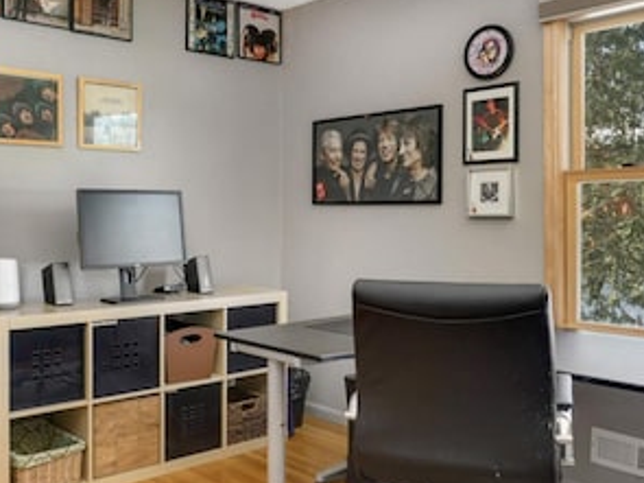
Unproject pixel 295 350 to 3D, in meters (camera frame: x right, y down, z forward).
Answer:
(-0.10, 0.40, 2.59)

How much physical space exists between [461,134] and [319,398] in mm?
1800

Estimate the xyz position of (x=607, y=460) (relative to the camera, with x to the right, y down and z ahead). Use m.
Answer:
(1.17, 0.90, 3.08)

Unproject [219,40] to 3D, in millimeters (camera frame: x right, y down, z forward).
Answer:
(-615, -1189, 4126)

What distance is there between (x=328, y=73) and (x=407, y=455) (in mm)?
2768

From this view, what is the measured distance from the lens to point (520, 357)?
1.87 m

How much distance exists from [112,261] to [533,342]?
2.17 metres

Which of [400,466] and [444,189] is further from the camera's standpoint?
[444,189]

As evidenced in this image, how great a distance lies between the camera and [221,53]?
163 inches

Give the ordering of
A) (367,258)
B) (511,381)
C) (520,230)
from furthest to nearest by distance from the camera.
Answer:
(367,258) > (520,230) > (511,381)

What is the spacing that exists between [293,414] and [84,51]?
7.35 feet

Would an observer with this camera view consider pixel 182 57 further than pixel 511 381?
Yes

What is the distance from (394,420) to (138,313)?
64.0 inches

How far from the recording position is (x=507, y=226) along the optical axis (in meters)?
3.44

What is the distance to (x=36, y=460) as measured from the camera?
294 centimetres

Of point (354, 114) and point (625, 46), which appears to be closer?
point (625, 46)

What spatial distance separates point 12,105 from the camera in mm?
3282

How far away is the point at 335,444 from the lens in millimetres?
3852

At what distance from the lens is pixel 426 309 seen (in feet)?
6.24

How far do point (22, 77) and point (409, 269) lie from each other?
7.23ft

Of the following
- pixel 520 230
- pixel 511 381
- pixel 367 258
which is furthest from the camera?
pixel 367 258

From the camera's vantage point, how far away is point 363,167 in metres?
4.06

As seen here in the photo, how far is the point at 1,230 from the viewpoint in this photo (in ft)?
10.8
